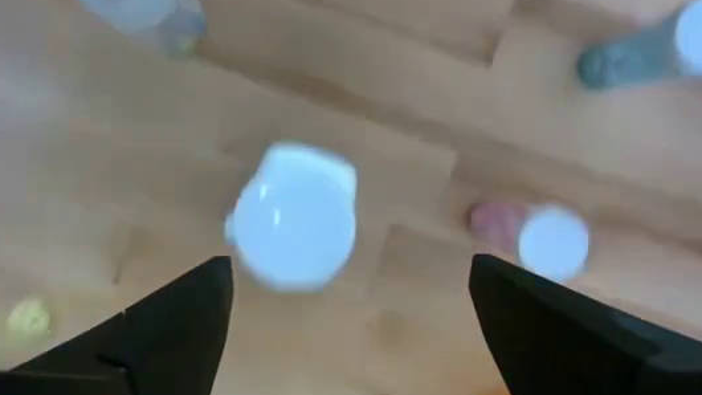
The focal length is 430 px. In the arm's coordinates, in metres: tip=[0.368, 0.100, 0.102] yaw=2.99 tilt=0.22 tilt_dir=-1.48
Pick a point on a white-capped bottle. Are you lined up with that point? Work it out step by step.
White-capped bottle: at (292, 218)
Spot straight below the gripper: (360, 252)
Error right in the image ≈ -0.021 m
Error up in the image ≈ 0.012 m
Image right, in the arm's axes = (cos(yaw), sin(yaw)) = (cos(2.99), sin(2.99)) = (-0.989, 0.151)
Image up, in the arm's axes = (-sin(yaw), cos(yaw)) = (-0.151, -0.989)
Move = error right × image right + error up × image up = -0.021 × (-0.989, 0.151) + 0.012 × (-0.151, -0.989) = (0.019, -0.015) m
New position = tip + move = (0.368, 0.100) + (0.019, -0.015) = (0.387, 0.085) m
Distance to move = √(0.019² + (-0.015)²) = 0.024 m
Lined up (within 0.02 m)? 0.024 ≥ 0.02, so no
